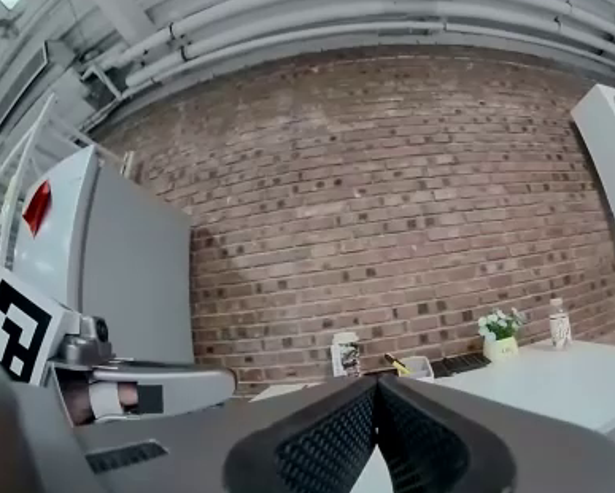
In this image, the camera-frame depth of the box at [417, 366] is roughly 62.7 cm.
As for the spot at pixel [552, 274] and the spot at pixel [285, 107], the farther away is the spot at pixel [285, 107].
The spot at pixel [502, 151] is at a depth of 86.3 cm.
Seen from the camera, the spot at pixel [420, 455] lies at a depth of 6.0 cm.
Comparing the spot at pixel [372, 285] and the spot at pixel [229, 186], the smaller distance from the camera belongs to the spot at pixel [372, 285].
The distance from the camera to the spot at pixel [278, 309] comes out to 97.3 cm.
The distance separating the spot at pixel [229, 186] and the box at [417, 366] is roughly 109.8 cm.
